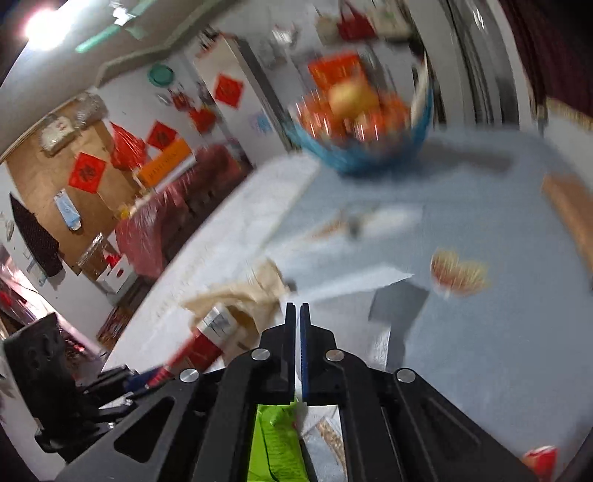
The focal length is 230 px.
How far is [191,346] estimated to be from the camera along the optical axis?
15.5 cm

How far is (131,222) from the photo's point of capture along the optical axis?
48.05 inches

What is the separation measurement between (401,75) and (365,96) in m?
1.961

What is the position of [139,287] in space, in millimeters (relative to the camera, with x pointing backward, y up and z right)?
(-1659, -302, -1414)

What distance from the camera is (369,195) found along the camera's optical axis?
301 millimetres

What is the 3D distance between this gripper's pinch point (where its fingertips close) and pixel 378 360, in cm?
7.0

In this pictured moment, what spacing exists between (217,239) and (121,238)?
1631 millimetres

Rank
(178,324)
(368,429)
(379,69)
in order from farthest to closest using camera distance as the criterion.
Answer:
(379,69) → (178,324) → (368,429)

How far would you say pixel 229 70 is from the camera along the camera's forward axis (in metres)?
1.610

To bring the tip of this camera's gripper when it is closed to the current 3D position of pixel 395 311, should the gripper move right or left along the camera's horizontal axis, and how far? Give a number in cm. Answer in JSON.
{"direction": "right", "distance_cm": 7.6}

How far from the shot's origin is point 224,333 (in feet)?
0.551

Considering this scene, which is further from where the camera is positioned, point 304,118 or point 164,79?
point 164,79

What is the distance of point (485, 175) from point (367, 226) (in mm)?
198

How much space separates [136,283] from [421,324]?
1.807 m

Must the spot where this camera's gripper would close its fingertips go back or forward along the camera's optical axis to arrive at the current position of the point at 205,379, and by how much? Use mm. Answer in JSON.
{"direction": "back", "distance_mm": 64}

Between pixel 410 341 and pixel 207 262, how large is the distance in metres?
0.321

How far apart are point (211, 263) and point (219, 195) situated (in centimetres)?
137.4

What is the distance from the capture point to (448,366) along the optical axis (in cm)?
11.5

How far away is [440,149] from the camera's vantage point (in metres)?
0.315

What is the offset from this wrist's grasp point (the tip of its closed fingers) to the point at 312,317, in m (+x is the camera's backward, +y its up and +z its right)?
(-0.067, -0.021, 0.012)

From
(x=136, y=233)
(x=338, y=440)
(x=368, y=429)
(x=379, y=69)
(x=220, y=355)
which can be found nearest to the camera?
(x=368, y=429)

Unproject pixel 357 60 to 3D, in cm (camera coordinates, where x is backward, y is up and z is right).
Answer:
(-124.9, 148.7, 45.9)

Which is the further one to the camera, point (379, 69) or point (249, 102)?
point (249, 102)

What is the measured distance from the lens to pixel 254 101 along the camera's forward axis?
1840mm

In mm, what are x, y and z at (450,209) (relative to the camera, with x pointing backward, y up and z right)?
(-213, 49, 172)

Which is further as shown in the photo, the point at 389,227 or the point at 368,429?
the point at 389,227

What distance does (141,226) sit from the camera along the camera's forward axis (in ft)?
3.801
